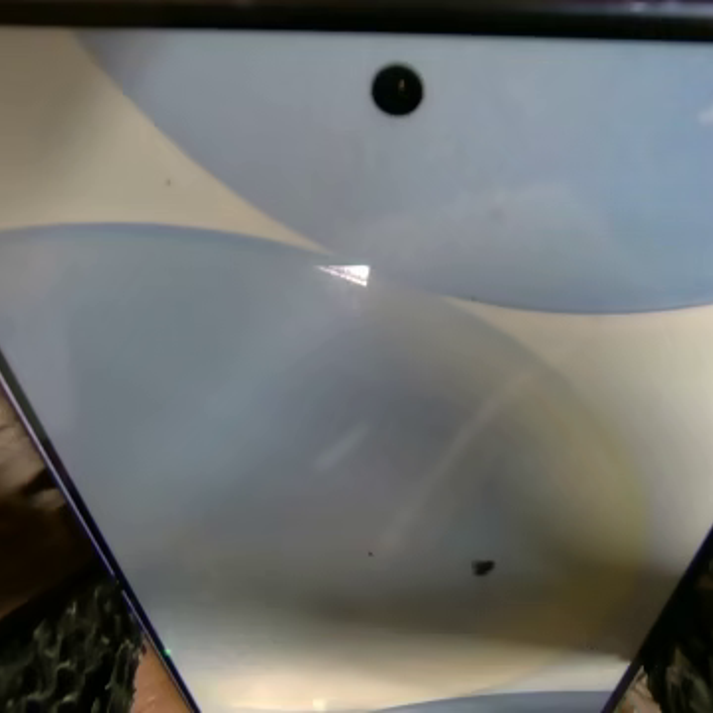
- How distant is the phone from the gripper fingertips? Roughly is fine.
- Approx. 0.06m
